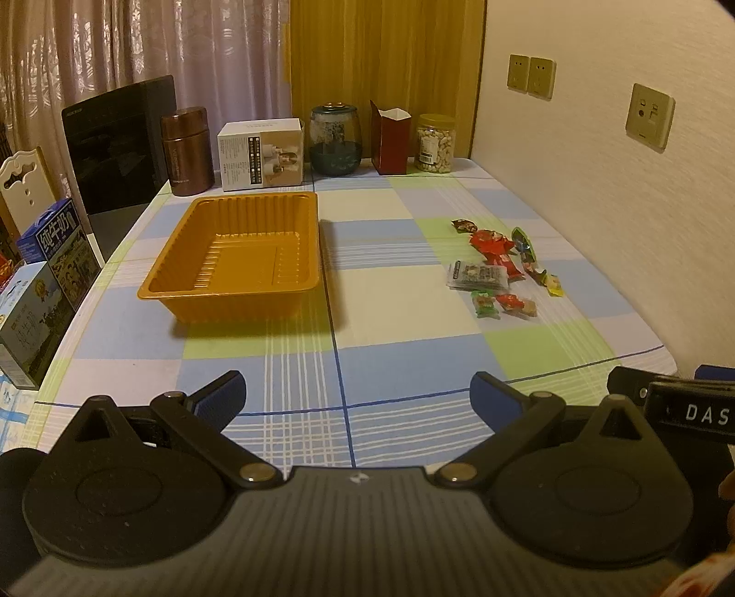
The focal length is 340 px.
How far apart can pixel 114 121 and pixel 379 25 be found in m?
0.761

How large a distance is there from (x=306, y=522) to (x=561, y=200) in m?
0.707

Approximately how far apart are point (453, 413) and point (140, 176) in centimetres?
100.9

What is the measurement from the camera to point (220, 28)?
3.748 ft

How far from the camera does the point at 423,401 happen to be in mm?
317

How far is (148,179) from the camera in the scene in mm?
837

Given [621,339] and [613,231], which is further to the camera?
[613,231]

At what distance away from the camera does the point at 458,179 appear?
78.0 cm

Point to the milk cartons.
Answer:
(45, 275)

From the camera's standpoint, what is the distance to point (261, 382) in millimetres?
331

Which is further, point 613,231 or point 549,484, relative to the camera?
point 613,231

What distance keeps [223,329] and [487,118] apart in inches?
32.58

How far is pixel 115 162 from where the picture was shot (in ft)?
2.542

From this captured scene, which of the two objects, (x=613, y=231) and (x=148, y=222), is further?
(x=148, y=222)

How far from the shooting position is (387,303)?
0.430 m

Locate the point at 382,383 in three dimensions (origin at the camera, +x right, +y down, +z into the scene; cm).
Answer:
(2.4, 9.3, 33.4)

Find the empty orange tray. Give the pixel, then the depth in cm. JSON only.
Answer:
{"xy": [230, 256], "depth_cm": 50.6}

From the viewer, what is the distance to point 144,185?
0.845 metres

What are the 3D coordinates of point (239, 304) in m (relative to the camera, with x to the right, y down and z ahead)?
(-0.130, 0.015, 0.361)
